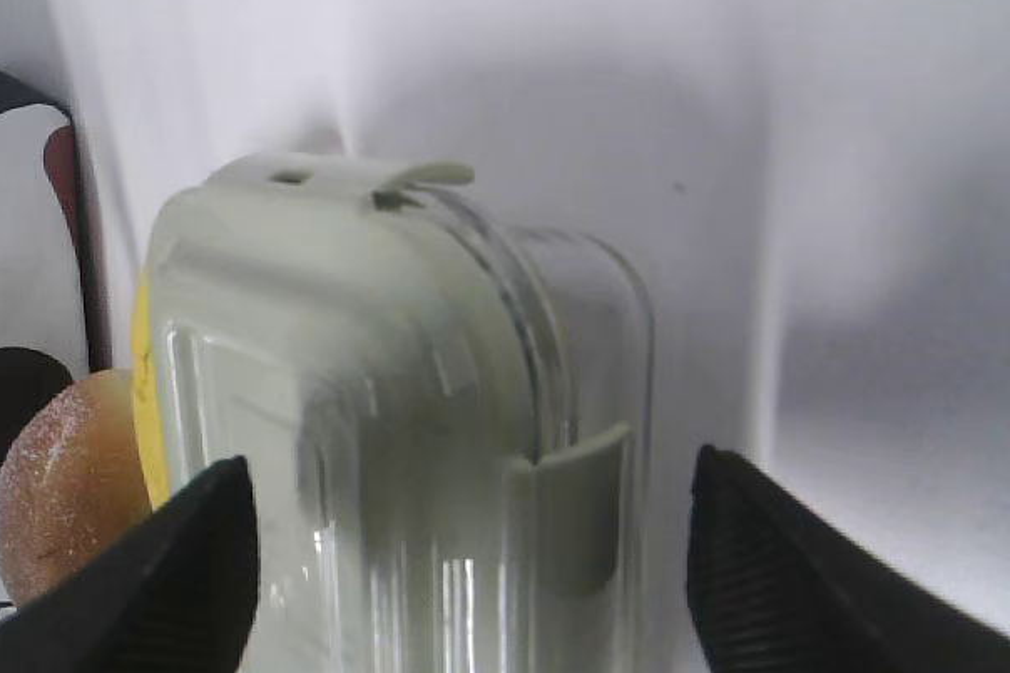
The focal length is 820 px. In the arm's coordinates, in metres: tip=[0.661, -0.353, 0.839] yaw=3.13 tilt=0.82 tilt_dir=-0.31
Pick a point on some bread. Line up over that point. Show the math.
Bread: at (71, 493)
Going straight down, the gripper lands at: (470, 508)
Offset right in the picture ≈ -0.196 m
Offset up in the picture ≈ -0.057 m
Picture right, in the arm's axes = (cos(yaw), sin(yaw)) = (cos(3.13), sin(3.13)) = (-1.000, 0.012)
Picture up, in the arm's axes = (-sin(yaw), cos(yaw)) = (-0.012, -1.000)
Move = offset right × picture right + offset up × picture up = -0.196 × (-1.000, 0.012) + (-0.057) × (-0.012, -1.000) = (0.197, 0.055) m
New position = tip + move = (0.661, -0.353) + (0.197, 0.055) = (0.858, -0.298) m
Distance to move = √(0.197² + 0.055²) = 0.205 m
Lined up before moving (within 0.02 m)? 0.205 ≥ 0.02, so no
